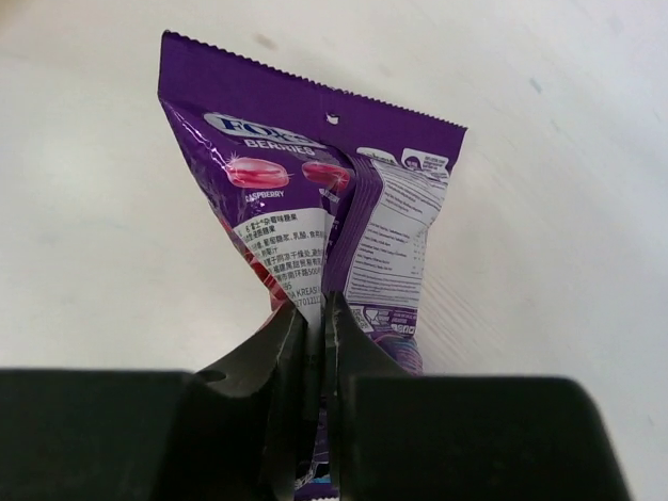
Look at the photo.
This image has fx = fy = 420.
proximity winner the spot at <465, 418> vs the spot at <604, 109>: The spot at <465, 418>.
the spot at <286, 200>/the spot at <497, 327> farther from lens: The spot at <497, 327>.
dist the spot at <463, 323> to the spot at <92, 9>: 307mm.
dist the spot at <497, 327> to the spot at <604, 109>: 139mm.
